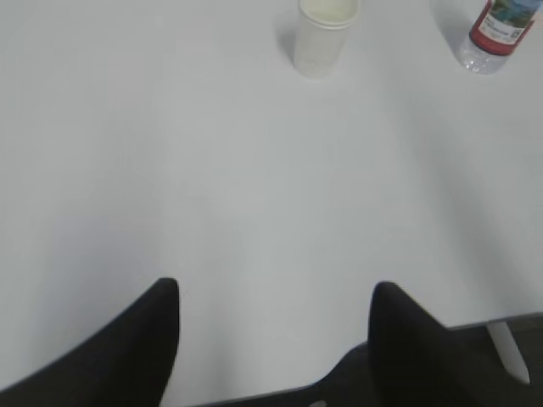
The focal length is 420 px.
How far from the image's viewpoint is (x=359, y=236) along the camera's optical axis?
41.1 cm

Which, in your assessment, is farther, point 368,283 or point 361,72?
point 361,72

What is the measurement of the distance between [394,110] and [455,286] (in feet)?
0.74

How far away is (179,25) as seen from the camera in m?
0.56

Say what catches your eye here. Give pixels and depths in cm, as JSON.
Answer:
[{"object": "cup", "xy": [322, 36], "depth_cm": 46.2}]

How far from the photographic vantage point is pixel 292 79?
53.0cm

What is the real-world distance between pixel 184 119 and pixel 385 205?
0.24 meters

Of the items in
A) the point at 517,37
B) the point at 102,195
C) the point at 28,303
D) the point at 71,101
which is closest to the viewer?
the point at 28,303

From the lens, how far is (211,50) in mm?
543

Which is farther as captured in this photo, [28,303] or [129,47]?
[129,47]

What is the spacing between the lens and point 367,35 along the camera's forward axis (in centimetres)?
59.8

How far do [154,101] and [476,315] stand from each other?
398mm

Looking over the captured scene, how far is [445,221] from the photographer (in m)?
0.43

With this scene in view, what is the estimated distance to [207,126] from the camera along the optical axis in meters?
0.47

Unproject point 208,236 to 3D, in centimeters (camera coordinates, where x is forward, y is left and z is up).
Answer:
(39.3, 6.0, -4.4)

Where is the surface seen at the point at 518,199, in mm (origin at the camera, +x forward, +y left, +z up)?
(459, -269, -11)

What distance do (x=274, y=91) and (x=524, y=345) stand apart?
37.6 cm

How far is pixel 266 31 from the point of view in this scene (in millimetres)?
579
